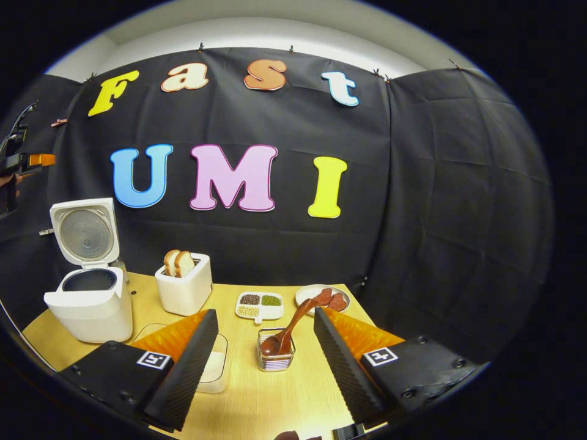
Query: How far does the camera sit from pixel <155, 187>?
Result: About 680 mm.
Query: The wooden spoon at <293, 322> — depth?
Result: I'd say 386 mm.
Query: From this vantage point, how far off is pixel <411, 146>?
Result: Close to 812 mm.
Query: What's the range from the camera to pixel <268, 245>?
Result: I'd say 852 mm.
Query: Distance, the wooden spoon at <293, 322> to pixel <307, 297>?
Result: Close to 305 mm.
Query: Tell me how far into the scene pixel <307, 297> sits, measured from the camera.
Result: The depth is 679 mm.
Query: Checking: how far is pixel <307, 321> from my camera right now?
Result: I'd say 552 mm.
